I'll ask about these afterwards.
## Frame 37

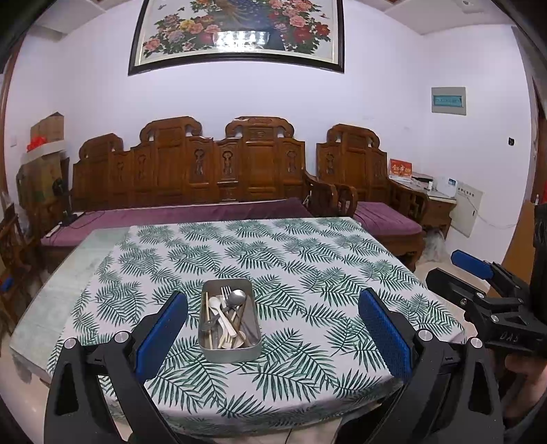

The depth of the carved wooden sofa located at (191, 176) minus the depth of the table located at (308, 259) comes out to 0.792 meters.
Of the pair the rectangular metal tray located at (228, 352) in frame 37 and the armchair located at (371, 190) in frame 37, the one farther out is the armchair.
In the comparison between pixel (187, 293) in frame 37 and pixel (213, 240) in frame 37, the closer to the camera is pixel (187, 293) in frame 37.
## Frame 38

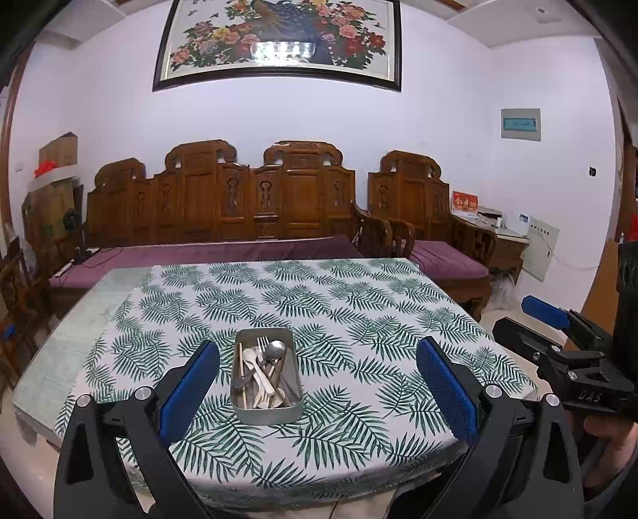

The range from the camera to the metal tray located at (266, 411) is 0.334 meters.
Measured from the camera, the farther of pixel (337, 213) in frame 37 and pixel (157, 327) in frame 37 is pixel (337, 213) in frame 37.
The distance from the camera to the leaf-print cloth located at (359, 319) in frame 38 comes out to 0.651 meters.
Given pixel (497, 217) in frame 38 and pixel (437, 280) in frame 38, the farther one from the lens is pixel (497, 217) in frame 38.
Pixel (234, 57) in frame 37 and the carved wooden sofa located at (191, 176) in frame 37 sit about 1.022 meters from each other.
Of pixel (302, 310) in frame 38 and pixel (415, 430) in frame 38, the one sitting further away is pixel (302, 310) in frame 38.
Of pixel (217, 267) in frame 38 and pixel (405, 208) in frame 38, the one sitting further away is pixel (405, 208) in frame 38.
